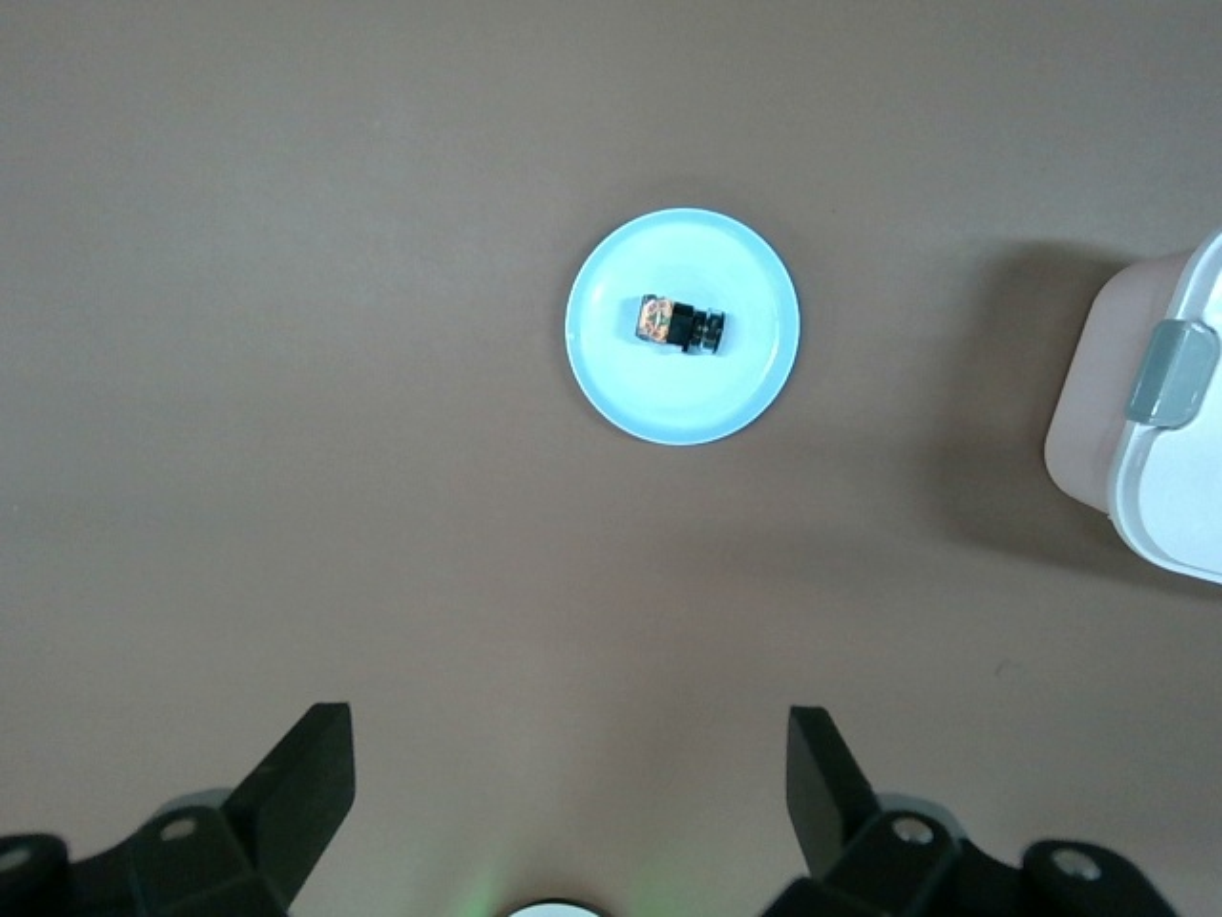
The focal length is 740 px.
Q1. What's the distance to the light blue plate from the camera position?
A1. It's 590 mm away.

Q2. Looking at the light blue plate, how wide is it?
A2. I'd estimate 186 mm.

